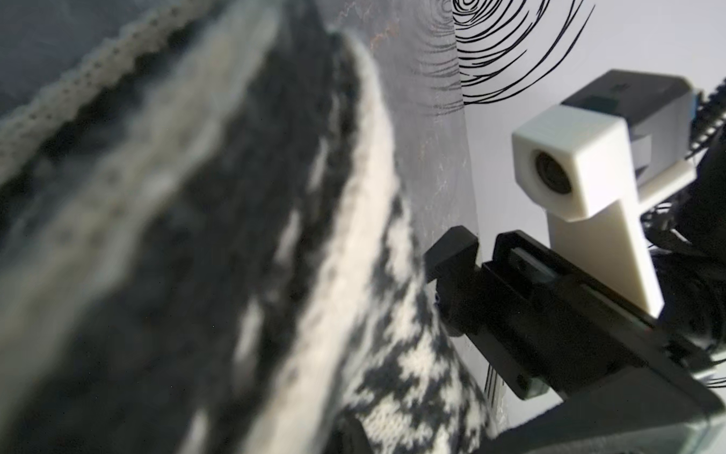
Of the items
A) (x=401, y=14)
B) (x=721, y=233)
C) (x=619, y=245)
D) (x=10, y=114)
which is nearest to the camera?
(x=10, y=114)

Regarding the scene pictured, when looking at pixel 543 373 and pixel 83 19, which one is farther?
pixel 543 373

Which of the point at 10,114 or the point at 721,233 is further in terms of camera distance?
the point at 721,233

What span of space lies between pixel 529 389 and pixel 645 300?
67mm

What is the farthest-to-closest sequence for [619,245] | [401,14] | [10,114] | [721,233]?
[401,14]
[721,233]
[619,245]
[10,114]

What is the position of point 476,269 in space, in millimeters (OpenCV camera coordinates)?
(64, 23, 214)

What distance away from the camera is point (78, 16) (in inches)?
3.08

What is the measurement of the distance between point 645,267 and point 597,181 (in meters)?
0.043

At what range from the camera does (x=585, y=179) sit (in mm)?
132

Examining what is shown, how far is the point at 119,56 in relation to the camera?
85 mm

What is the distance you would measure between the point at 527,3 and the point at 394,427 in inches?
23.83

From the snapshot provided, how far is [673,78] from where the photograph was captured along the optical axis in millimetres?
143

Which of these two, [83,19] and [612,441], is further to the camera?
[612,441]

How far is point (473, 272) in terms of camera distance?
212 mm

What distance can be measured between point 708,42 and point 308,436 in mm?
641

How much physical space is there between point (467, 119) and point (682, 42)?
262 millimetres

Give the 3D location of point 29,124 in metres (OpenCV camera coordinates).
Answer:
(-0.069, -0.020, 0.068)

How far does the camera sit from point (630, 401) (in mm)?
136

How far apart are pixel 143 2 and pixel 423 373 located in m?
0.139

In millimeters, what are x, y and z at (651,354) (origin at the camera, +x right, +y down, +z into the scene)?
(107, 45, 146)

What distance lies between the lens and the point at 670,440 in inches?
5.14

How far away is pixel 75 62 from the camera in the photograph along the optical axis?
77mm

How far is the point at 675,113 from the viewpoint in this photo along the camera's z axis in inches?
5.50
